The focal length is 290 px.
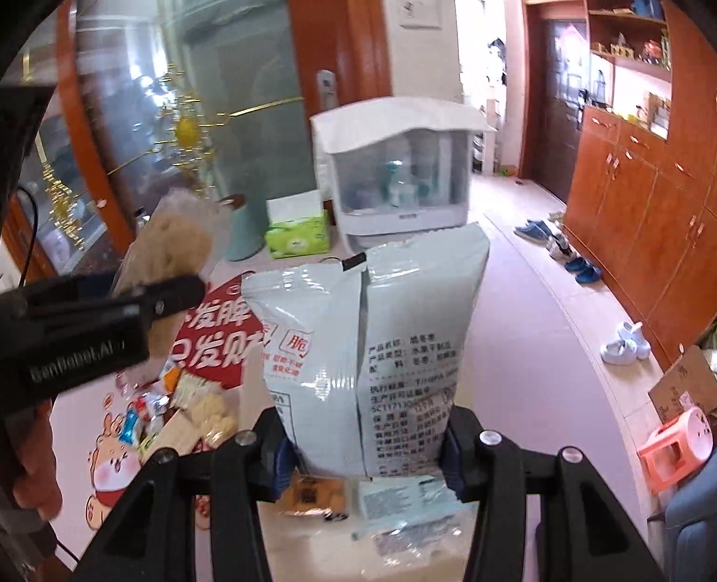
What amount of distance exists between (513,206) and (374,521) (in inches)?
99.64

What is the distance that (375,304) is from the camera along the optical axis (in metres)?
0.08

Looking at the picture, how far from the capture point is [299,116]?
0.55m

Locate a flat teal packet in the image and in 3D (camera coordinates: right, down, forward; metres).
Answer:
[404, 501], at (0.043, 0.201, 0.220)

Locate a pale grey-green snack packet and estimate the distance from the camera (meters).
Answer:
(370, 351), 0.078 meters

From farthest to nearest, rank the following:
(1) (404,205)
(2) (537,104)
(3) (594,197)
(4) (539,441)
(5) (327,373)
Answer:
(2) (537,104), (3) (594,197), (1) (404,205), (4) (539,441), (5) (327,373)

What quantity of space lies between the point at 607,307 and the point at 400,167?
1.65m

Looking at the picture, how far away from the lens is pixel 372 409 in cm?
7.7

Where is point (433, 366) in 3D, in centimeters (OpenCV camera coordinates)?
(2.1, 2.1, 7.7)

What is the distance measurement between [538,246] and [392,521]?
2.02m

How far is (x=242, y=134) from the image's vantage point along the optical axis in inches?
22.06

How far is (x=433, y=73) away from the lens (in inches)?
18.49

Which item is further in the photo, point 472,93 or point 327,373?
point 472,93

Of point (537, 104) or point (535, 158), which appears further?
point (535, 158)

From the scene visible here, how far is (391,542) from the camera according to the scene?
0.20m

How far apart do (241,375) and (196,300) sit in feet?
1.05

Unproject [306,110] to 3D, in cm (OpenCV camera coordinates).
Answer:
(-11.6, -39.7, 53.4)

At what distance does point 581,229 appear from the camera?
5.081ft

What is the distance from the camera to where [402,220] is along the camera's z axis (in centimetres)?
49.6

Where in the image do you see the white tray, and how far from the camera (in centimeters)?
(318, 549), 21.7 centimeters
